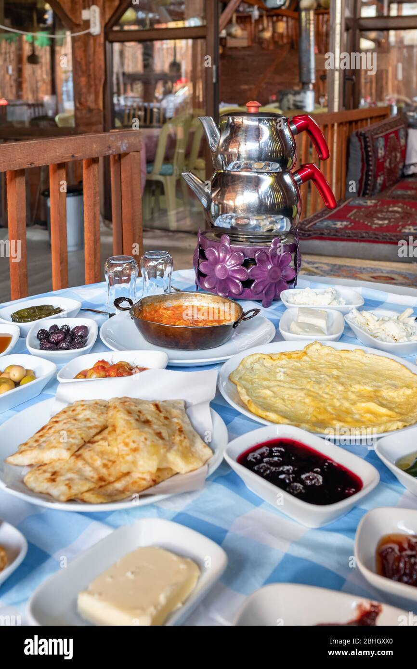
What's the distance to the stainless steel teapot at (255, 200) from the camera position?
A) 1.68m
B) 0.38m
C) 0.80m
A)
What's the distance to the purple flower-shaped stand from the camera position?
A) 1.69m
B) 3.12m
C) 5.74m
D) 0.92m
A)
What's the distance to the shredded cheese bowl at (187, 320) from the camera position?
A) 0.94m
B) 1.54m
B)
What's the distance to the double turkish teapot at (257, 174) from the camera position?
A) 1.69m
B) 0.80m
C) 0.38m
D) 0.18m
A)
